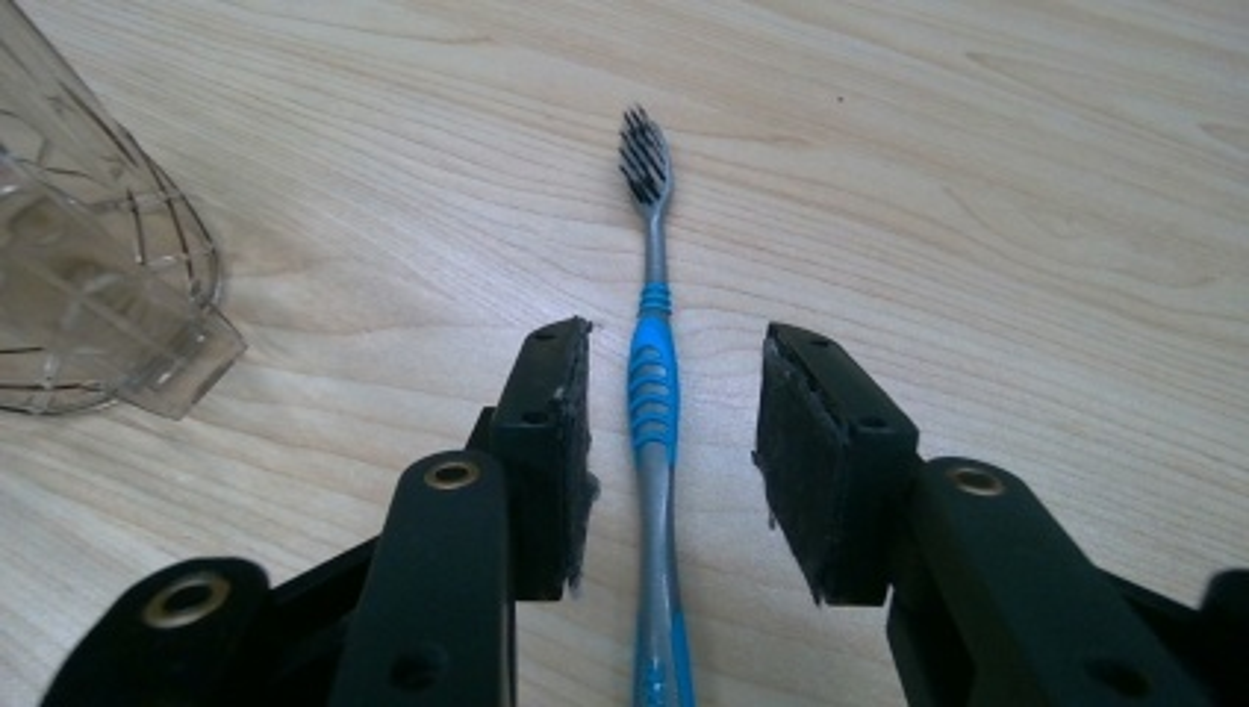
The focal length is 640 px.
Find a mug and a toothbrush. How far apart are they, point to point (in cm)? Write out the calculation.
Mug: at (89, 281), depth ≈ 10.5 cm
Toothbrush: at (652, 384), depth ≈ 15.4 cm
Difference in the image plane ≈ 9.7 cm
Depth difference = 15.4 - 10.5 = 4.9 cm
Total distance = sqrt(difference in the image plane^2 + depth difference^2) = sqrt(9.7^2 + 4.9^2) = 10.9 cm
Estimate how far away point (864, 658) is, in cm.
14.0
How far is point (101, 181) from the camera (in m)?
0.13
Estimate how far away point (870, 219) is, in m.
0.19
